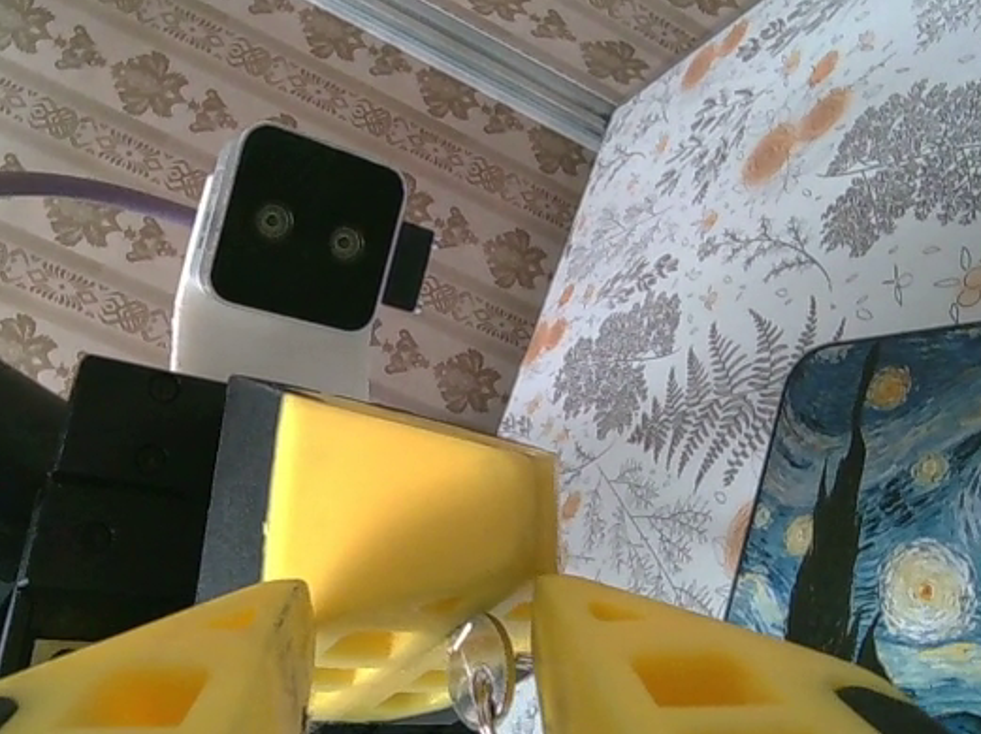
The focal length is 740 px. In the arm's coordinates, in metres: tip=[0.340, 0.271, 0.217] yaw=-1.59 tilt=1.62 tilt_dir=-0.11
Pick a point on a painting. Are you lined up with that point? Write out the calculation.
Painting: at (878, 539)
Spot straight below the gripper: (421, 610)
Gap right in the picture ~ 0.012 m
Gap up in the picture ~ 0.077 m
Picture right, in the arm's axes = (cos(yaw), sin(yaw)) = (cos(-1.59), sin(-1.59)) = (-0.019, -1.000)
Picture up, in the arm's axes = (-sin(yaw), cos(yaw)) = (1.000, -0.019)
Move = gap right * picture right + gap up * picture up = 0.012 * (-0.019, -1.000) + 0.077 * (1.000, -0.019) = (0.077, -0.013) m
New position = tip + move = (0.340, 0.271) + (0.077, -0.013) = (0.417, 0.258) m
Length of the move = sqrt(0.077**2 + (-0.013)**2) = 0.078 m
Lined up (within 0.02 m)? 0.078 >= 0.02, so no
